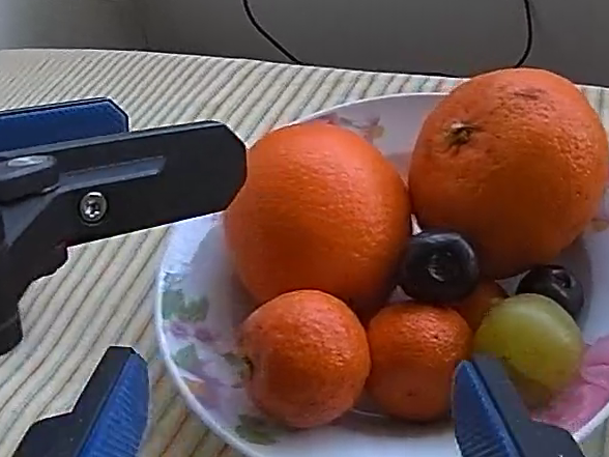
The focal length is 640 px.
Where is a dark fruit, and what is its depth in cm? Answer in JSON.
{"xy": [441, 264], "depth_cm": 18.2}
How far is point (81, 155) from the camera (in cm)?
11.3
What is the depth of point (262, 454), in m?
0.167
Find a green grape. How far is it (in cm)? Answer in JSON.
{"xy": [527, 335], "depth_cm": 16.3}
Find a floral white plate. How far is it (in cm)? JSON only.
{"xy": [367, 452], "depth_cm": 17.2}
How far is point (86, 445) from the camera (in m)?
0.086
